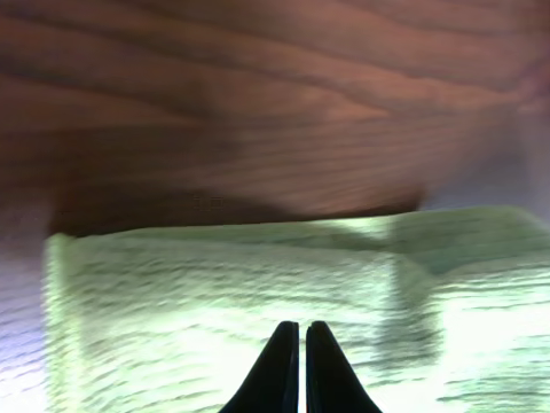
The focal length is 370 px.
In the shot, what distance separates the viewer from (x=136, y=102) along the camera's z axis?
132 millimetres

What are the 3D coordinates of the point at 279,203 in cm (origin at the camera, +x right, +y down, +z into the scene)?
(0.2, -0.1, 16.9)

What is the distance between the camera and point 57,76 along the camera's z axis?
0.12m

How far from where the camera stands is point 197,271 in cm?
13.4

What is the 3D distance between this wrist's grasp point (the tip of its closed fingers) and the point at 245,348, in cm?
5.6

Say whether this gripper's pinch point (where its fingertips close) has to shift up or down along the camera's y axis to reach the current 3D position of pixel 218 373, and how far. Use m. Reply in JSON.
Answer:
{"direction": "down", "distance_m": 0.029}

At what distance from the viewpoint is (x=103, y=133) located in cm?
12.8

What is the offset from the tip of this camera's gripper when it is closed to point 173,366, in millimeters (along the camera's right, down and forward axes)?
(-41, 22, 37)

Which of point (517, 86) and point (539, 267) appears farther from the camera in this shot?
point (517, 86)

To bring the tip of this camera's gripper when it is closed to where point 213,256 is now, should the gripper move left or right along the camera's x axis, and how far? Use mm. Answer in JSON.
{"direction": "left", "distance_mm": 28}

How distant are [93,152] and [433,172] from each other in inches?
7.34

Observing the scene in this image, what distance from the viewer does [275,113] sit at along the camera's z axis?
16.1 centimetres

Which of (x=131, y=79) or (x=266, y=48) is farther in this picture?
(x=266, y=48)

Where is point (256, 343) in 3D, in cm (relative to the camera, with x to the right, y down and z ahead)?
(-0.7, 5.3, 14.6)

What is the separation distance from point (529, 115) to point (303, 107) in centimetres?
21.9

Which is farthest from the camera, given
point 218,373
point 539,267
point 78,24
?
point 539,267

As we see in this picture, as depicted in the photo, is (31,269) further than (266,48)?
No

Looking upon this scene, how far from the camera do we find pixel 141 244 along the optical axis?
130 mm

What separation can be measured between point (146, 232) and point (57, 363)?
49mm

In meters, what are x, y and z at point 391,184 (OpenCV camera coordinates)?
(0.066, -0.013, 0.206)

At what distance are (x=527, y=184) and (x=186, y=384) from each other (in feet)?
0.98

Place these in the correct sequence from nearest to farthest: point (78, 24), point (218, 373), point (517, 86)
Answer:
point (78, 24) < point (218, 373) < point (517, 86)

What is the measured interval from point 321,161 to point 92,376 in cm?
12.5

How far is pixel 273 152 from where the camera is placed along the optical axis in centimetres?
16.4

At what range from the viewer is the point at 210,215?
153 mm

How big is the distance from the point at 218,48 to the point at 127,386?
12.4 cm

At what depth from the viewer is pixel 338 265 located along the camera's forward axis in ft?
0.53
